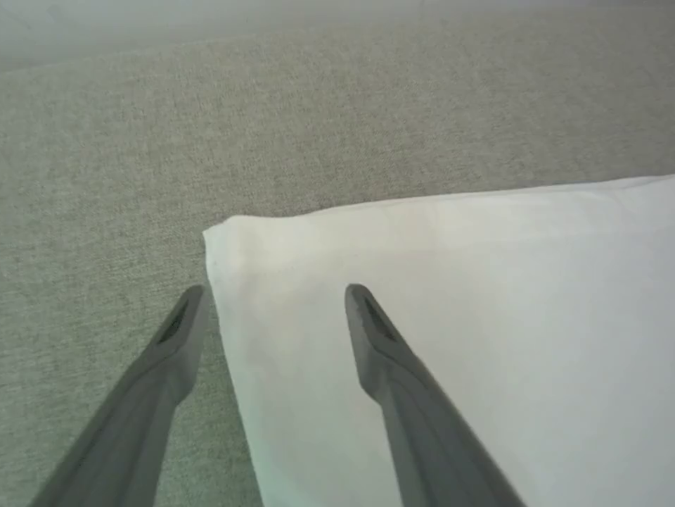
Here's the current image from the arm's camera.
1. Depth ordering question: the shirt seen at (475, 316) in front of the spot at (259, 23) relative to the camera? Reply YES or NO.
YES
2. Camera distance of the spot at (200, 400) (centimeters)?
Estimated at 12.3 cm.
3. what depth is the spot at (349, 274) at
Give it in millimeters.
Roughly 144 mm from the viewpoint.
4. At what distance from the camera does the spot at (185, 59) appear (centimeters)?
The depth is 16.5 cm.
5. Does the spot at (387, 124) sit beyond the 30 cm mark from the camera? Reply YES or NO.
NO
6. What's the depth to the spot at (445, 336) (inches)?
It's roughly 5.7 in from the lens.
